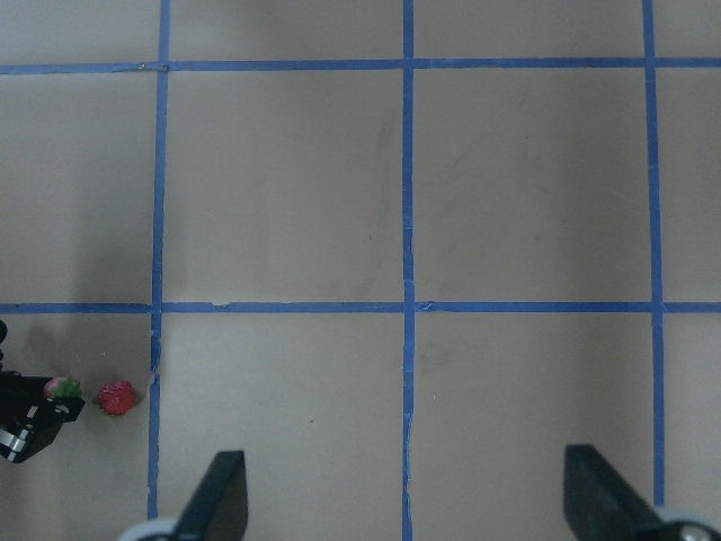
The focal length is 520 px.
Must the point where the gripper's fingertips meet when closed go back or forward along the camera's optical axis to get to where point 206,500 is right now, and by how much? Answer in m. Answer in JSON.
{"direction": "back", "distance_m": 0.042}

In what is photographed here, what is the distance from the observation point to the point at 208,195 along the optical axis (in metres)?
0.506

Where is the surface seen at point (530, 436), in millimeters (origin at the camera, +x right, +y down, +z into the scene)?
(158, 155, 492)

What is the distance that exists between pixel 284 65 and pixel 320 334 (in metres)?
0.263

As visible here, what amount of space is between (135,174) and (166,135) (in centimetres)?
4.8

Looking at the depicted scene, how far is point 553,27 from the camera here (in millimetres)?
508

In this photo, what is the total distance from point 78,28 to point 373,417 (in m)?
0.479

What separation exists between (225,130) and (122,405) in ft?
0.901

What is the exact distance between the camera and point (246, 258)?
50.3 centimetres

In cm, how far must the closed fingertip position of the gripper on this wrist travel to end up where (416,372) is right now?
34.0

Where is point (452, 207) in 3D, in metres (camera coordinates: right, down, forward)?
(0.087, -0.062, 0.502)

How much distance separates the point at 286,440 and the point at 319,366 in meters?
0.076

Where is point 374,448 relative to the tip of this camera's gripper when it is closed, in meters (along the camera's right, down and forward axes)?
(0.000, 0.108, 0.334)

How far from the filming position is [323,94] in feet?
1.670

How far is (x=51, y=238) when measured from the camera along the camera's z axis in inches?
19.94

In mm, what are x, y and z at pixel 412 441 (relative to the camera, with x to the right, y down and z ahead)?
(48, 159, 494)

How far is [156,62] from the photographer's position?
513mm

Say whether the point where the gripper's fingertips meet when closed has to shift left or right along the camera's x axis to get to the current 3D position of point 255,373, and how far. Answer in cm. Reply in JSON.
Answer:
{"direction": "left", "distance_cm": 11.4}

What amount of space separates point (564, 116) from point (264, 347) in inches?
14.36

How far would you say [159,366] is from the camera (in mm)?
500

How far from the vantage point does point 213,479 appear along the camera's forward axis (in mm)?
128

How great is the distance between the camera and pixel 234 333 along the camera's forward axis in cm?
50.0
